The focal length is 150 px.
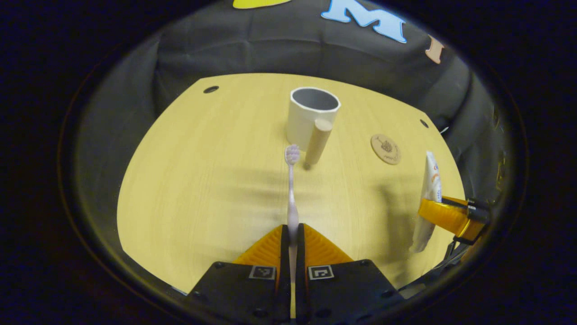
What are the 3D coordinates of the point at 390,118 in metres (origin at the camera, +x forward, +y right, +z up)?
(0.378, 0.340, 0.186)

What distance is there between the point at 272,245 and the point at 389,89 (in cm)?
81.0

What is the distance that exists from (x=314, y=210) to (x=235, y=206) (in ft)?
0.41

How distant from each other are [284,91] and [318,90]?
0.664ft

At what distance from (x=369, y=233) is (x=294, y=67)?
0.68 m

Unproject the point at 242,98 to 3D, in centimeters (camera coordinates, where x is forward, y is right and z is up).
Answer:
(35.2, -13.6, 22.3)

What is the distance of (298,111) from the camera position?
0.21 metres

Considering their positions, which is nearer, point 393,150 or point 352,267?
point 352,267

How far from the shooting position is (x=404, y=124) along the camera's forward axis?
1.237ft

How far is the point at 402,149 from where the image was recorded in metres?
0.31

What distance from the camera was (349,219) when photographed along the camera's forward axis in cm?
21.1

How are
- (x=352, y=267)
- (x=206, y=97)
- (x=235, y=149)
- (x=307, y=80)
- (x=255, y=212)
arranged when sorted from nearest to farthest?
(x=352, y=267) → (x=255, y=212) → (x=235, y=149) → (x=206, y=97) → (x=307, y=80)

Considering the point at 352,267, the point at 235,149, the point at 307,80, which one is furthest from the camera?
the point at 307,80

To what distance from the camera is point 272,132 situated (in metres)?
0.29

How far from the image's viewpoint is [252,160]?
0.25m

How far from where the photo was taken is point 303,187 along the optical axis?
0.772ft

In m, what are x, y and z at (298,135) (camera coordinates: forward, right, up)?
(0.250, 0.015, 0.065)

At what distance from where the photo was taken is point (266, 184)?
0.23 metres

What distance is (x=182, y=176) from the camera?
22.0cm

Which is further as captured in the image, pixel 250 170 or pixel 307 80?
pixel 307 80

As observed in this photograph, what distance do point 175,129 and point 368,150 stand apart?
489mm

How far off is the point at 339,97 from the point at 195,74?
711 millimetres

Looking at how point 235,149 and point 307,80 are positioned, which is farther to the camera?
point 307,80
